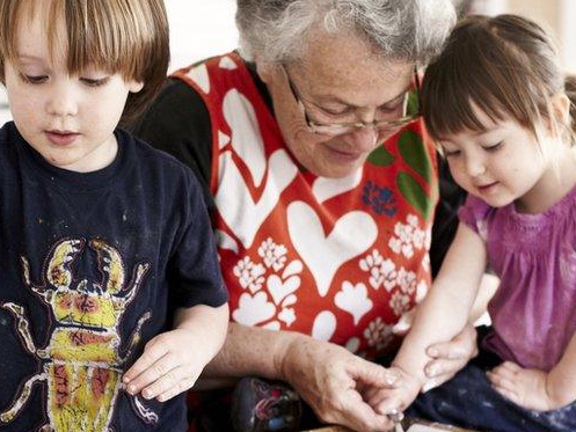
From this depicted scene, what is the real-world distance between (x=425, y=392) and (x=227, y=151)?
1.32 feet

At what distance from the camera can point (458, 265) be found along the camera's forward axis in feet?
5.65

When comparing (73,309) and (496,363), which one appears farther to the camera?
(496,363)

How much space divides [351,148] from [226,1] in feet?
5.03

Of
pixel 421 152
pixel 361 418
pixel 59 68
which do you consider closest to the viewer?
pixel 59 68

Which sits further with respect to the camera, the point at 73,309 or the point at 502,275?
the point at 502,275

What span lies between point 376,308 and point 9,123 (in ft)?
1.97

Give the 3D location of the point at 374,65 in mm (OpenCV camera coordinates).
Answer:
(105, -183, 1587)

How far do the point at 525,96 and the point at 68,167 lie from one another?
0.57 m

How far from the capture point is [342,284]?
1.75m

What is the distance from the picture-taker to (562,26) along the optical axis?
370cm

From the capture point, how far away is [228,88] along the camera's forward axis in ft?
5.72

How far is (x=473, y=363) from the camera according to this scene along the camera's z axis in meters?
1.72

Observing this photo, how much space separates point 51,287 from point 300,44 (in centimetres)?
46

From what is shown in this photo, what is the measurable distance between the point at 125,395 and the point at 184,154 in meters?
0.37

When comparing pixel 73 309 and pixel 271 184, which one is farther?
pixel 271 184

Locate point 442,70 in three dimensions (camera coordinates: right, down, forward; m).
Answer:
(0.19, -0.18, 1.63)

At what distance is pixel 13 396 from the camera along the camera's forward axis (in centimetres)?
137

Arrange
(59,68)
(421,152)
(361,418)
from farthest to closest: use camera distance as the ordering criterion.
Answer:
1. (421,152)
2. (361,418)
3. (59,68)

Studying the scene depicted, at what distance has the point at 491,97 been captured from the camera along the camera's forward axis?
1.59 m

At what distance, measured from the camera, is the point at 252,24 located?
1654mm

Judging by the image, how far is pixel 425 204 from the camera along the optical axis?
1.84 m

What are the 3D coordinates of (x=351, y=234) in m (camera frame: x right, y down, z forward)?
(0.09, 0.03, 1.76)
